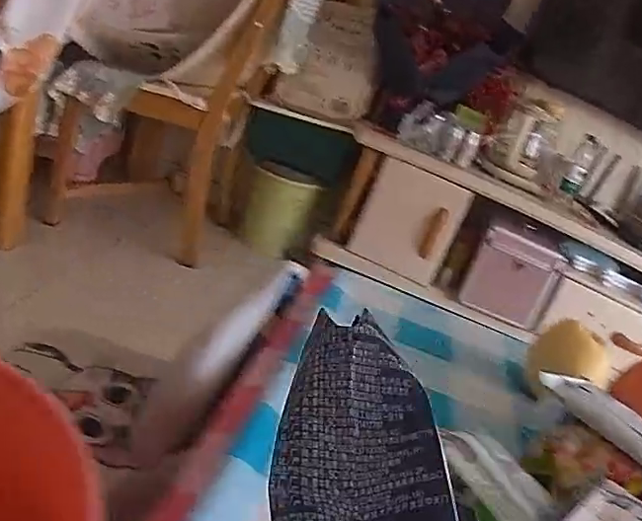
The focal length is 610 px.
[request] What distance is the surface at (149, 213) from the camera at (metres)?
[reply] ~1.78 m.
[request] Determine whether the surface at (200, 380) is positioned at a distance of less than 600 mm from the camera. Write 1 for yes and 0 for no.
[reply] 1
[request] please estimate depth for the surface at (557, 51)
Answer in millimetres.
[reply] ~1604 mm.
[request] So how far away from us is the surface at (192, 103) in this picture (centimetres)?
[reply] ~140 cm.
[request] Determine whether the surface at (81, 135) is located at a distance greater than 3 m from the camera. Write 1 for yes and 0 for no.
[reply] 0
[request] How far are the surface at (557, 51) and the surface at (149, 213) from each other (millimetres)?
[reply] ~1287 mm.
